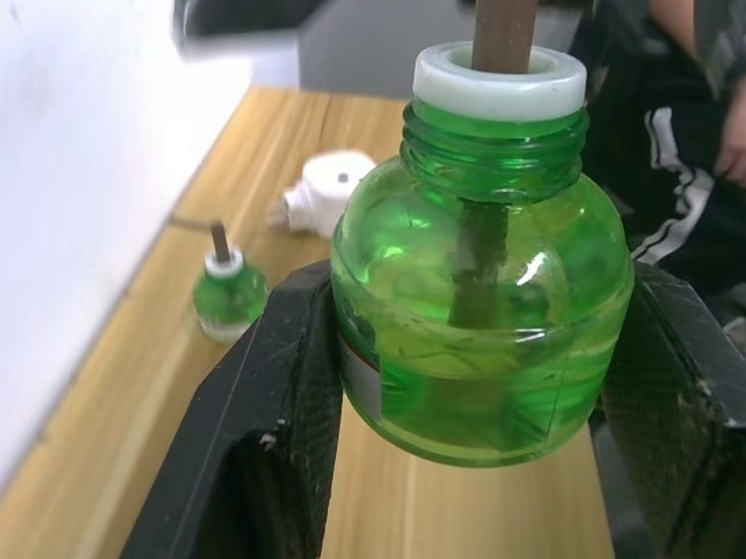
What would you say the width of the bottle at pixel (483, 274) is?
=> Around 41 millimeters.
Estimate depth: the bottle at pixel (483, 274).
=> Around 66 millimeters.
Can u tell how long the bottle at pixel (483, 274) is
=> Around 60 millimeters.
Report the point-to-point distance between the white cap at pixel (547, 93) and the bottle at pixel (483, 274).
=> Around 23 millimeters.
